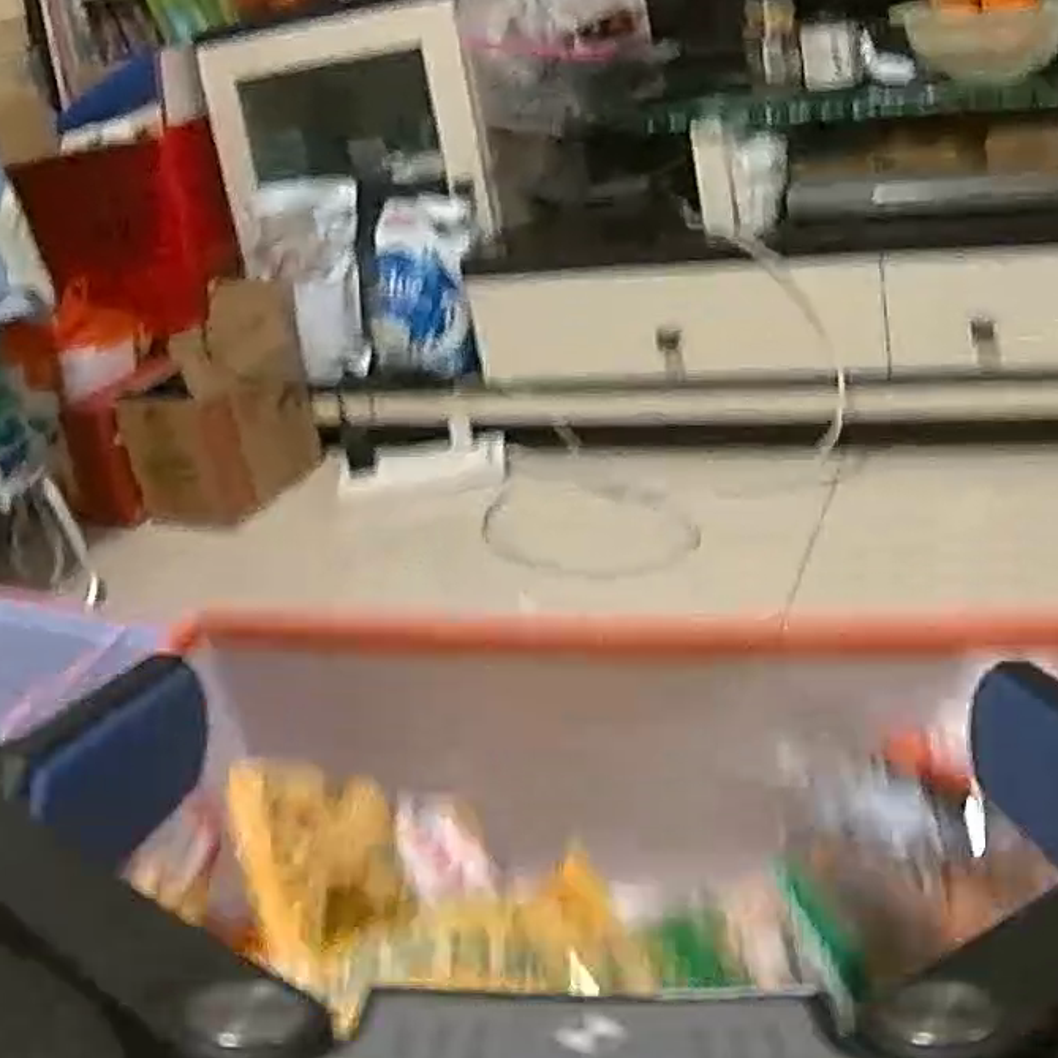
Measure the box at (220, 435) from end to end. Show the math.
True size ≈ 27.6 cm
Edge pixels: (199, 329), (237, 520)
Size in the image = √((237 − 199)² + (520 − 329)²) = 195 px
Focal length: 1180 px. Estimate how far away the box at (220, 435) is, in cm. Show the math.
Distance from the camera = focal length × true size / size in the image = 1180 × 27.6 / 195 = 167.0 cm
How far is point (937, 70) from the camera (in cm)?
141.6
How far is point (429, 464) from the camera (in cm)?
164.0
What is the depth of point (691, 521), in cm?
143.4
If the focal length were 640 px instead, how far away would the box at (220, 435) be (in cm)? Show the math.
Distance from the camera = focal length × true size / size in the image = 640 × 27.6 / 195 = 90.6 cm
